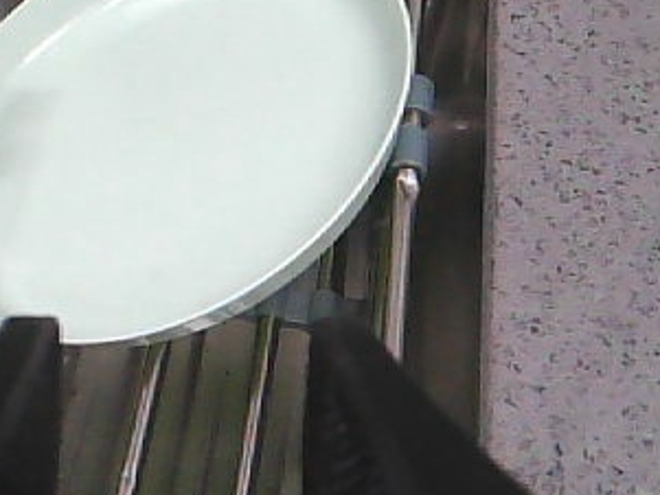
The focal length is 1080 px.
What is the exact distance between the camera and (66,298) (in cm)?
34.1

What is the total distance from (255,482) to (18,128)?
0.511 ft

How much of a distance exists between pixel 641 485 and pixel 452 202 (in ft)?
0.32

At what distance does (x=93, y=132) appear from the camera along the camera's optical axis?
382 mm

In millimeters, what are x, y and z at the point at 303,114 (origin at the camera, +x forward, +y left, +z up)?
(358, 8, 44)

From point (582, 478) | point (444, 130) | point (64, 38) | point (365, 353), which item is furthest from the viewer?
point (64, 38)

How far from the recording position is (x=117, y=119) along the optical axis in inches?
15.08

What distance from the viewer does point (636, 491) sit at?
27.9 cm

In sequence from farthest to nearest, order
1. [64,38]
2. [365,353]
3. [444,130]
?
[64,38] > [444,130] > [365,353]

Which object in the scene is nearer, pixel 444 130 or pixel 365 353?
pixel 365 353

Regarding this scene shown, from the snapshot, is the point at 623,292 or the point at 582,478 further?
the point at 623,292

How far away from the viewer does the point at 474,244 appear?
0.33m

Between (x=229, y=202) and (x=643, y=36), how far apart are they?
0.14 m

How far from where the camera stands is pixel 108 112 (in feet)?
1.26

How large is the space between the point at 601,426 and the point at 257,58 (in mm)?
172

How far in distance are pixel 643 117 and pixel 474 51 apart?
0.193 feet

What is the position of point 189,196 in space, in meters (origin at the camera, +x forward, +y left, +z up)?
(0.354, 0.046, 0.017)

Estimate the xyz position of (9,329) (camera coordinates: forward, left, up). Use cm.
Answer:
(10.7, 3.2, -0.8)

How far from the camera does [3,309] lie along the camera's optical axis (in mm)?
335

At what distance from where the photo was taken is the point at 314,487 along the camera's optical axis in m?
0.13

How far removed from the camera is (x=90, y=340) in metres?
0.32

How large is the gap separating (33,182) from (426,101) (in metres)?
0.14
